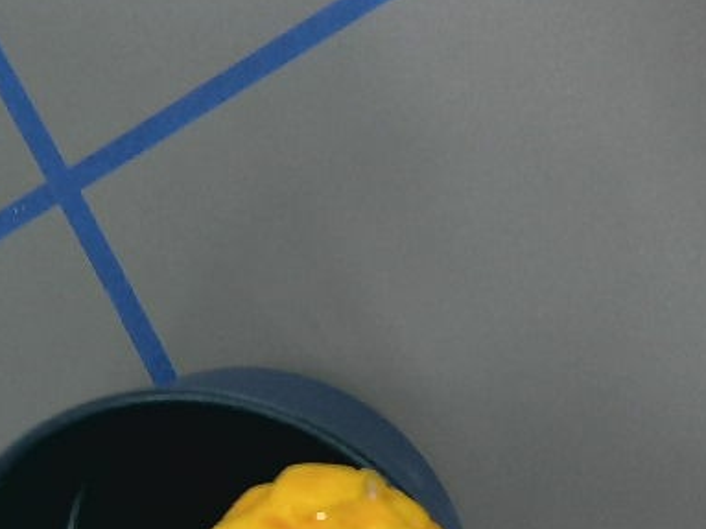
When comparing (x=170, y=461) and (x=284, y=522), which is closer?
(x=284, y=522)

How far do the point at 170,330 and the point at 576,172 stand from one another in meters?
0.158

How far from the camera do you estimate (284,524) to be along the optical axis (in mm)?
151

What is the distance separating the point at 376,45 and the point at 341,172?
0.047 m

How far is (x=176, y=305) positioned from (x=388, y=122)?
0.104 m

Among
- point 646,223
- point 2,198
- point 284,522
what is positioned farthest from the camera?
point 2,198

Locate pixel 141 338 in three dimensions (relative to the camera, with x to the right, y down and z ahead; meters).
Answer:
(-0.082, 0.029, 0.323)

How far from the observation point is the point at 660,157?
30.2 cm

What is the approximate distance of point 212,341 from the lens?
0.320 metres

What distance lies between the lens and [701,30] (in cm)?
29.9

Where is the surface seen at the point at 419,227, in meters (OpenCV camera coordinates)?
(0.023, -0.013, 0.311)

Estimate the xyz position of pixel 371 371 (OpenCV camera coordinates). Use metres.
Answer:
(0.007, 0.039, 0.314)

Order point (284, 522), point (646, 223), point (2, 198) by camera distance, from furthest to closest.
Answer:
point (2, 198), point (646, 223), point (284, 522)

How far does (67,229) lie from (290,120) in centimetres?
9.7

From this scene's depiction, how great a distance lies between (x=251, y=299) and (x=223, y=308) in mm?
11

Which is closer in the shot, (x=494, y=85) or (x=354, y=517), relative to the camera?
(x=354, y=517)

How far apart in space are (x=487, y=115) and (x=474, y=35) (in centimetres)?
2.8

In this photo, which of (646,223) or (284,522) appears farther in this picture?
(646,223)

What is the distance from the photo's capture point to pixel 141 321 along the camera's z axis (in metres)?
0.323

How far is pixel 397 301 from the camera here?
313 millimetres

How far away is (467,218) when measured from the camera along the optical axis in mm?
309

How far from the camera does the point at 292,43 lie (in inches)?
12.33

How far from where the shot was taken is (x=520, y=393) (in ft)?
1.015
